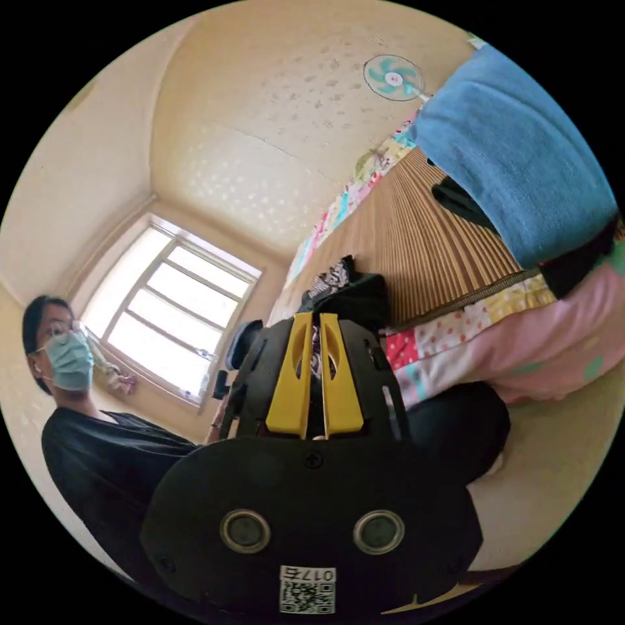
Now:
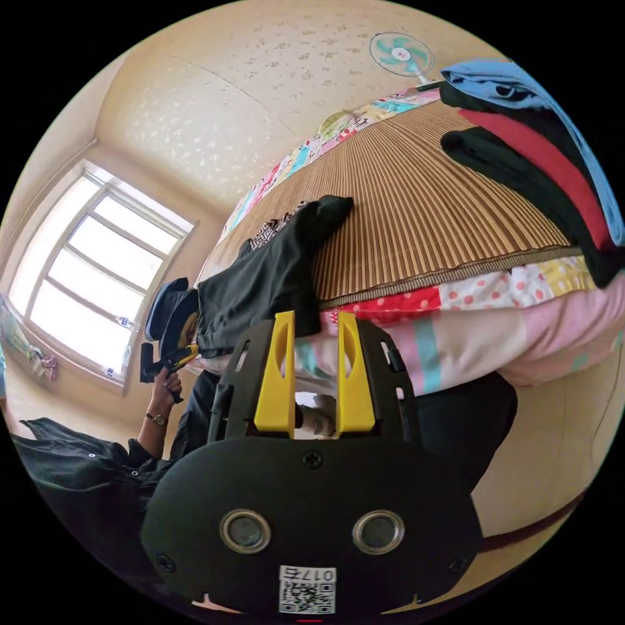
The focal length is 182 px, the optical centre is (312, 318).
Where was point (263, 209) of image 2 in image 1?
[319, 259]
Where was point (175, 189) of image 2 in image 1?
[240, 241]
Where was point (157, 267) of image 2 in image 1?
[232, 308]
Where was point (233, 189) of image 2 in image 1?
[291, 237]
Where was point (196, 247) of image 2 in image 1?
[266, 291]
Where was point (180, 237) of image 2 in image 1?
[251, 282]
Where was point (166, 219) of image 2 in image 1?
[236, 267]
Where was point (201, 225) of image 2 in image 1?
[268, 271]
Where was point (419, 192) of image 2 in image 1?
[416, 251]
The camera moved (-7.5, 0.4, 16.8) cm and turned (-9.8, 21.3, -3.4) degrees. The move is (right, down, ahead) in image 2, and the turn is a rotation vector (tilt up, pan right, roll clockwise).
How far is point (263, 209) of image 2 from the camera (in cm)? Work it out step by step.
In image 1: (319, 259)
Lens distortion: too large to triangulate
Depth ≈ 86.5 cm
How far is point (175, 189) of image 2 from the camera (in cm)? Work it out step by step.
In image 1: (240, 241)
Lens distortion: too large to triangulate
Depth ≈ 165.5 cm
